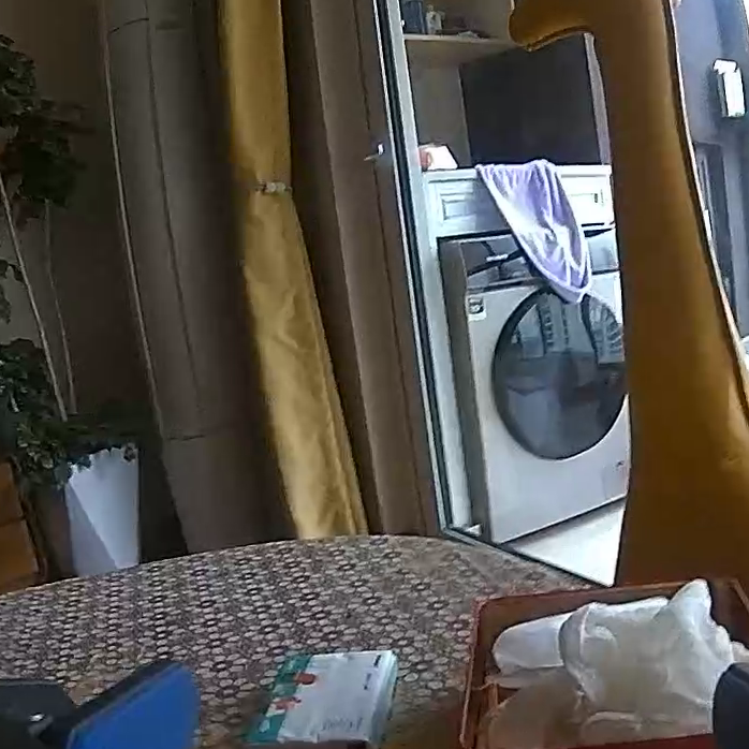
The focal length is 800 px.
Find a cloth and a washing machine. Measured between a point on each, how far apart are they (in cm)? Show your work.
Cloth: at (531, 199), depth ≈ 196.1 cm
Washing machine: at (538, 364), depth ≈ 203.6 cm
Offset in the image plane ≈ 42.4 cm
Depth offset = 203.6 - 196.1 = 7.5 cm
Total distance = sqrt(offset in the image plane^2 + depth offset^2) = sqrt(42.4^2 + 7.5^2) = 43.1 cm
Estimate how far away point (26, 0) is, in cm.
159.3
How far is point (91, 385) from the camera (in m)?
1.879
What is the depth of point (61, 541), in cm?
178.7
